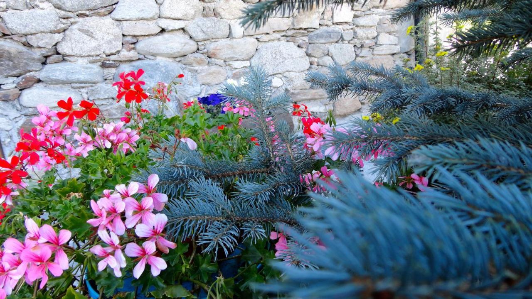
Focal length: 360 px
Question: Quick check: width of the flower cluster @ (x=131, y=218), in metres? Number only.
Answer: 0.086

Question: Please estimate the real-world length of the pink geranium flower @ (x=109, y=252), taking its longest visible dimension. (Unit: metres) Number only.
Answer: 0.045

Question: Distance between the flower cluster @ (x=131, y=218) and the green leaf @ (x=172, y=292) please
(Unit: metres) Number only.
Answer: 0.085

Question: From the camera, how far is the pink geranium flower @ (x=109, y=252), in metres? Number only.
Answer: 0.336

